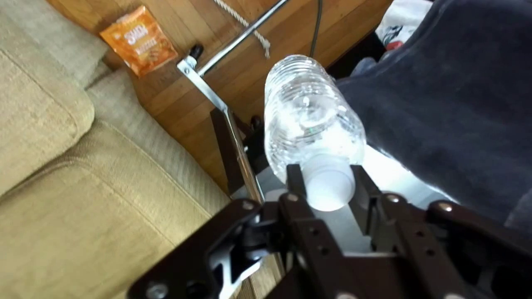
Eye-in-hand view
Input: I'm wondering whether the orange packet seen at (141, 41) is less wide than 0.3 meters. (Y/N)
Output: Y
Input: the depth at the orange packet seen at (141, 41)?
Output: 83 centimeters
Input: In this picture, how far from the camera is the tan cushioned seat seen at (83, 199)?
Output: 52 centimeters
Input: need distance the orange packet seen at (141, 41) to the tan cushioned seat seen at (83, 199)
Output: 49 centimeters
